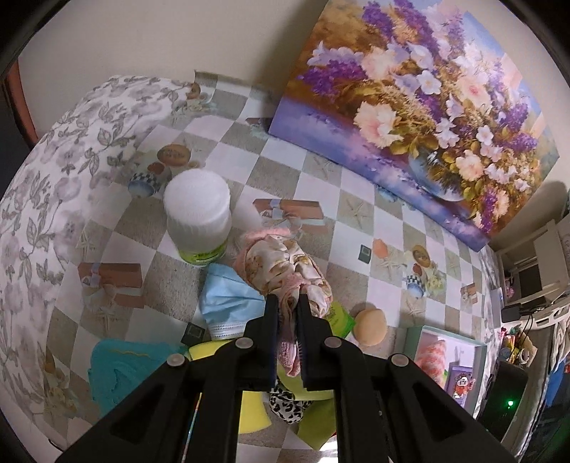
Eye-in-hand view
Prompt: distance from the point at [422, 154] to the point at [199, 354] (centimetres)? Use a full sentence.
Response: The distance separating the point at [422, 154] and the point at [199, 354] is roughly 42 centimetres.

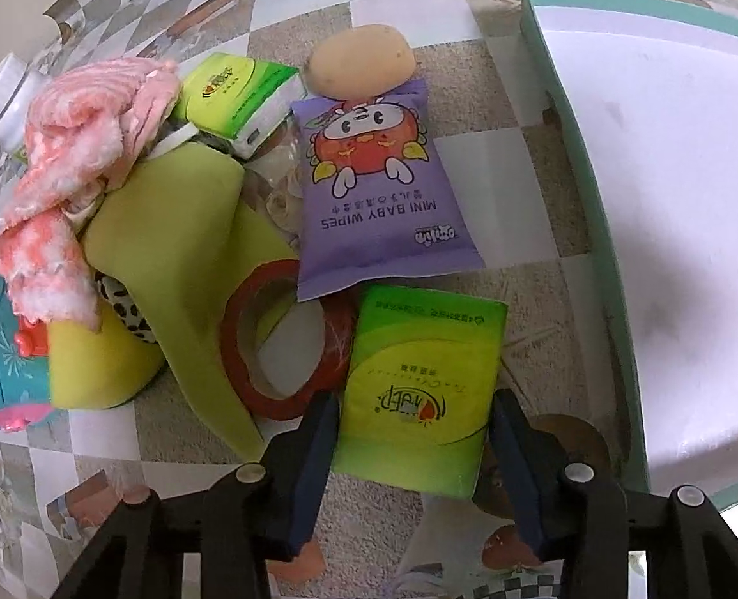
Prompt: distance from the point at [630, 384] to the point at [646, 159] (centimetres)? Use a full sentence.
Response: The distance separating the point at [630, 384] and the point at [646, 159] is roughly 10 centimetres.

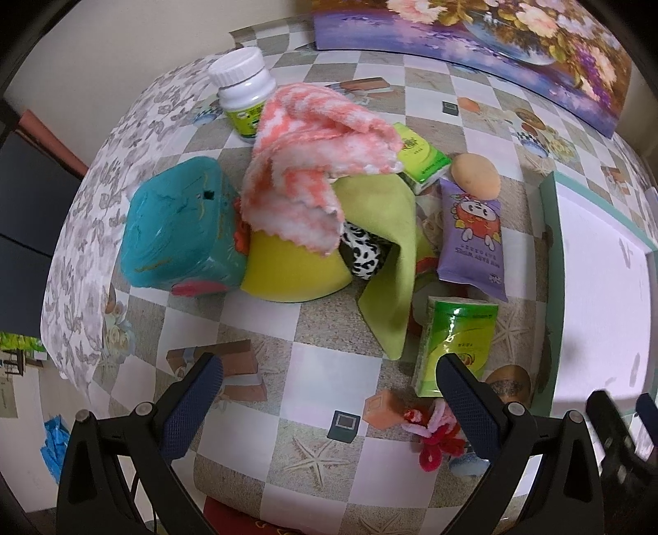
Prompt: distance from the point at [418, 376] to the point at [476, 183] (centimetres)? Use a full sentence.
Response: The distance separating the point at [418, 376] and the point at [476, 183] is roughly 17 centimetres.

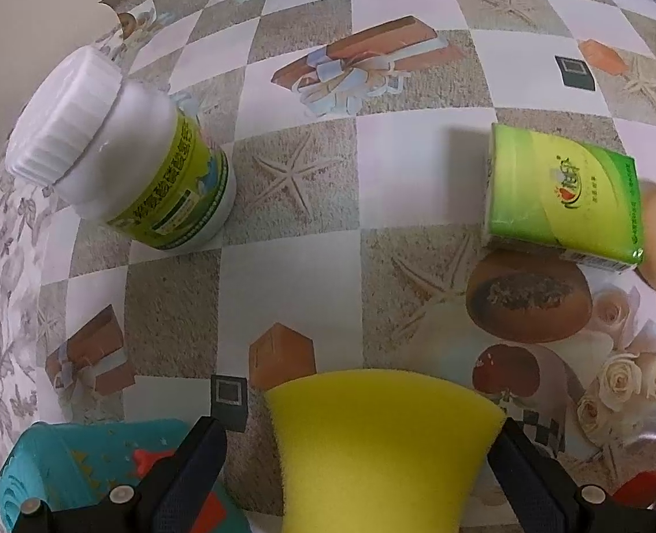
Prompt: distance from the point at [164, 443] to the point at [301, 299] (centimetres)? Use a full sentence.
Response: The distance separating the point at [164, 443] and the point at [301, 299] is roughly 8 centimetres.

